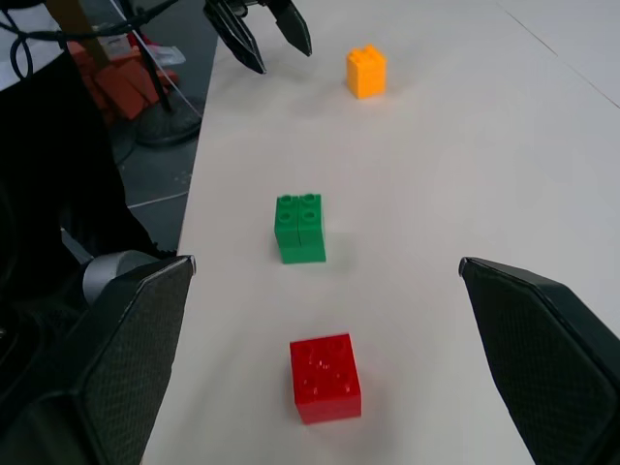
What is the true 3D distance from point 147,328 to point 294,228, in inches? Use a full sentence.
Taking depth into account, point 147,328 and point 294,228 are 6.7 in apart.
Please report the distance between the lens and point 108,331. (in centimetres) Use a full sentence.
Relative to the camera, point 108,331 sits at a depth of 6.1 cm.
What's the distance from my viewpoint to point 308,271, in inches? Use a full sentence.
Measured from the camera, point 308,271 is 10.2 in away.
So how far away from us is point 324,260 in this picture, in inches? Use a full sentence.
The camera sees point 324,260 at a depth of 10.3 in.
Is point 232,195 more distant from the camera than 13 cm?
yes
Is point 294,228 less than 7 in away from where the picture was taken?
no
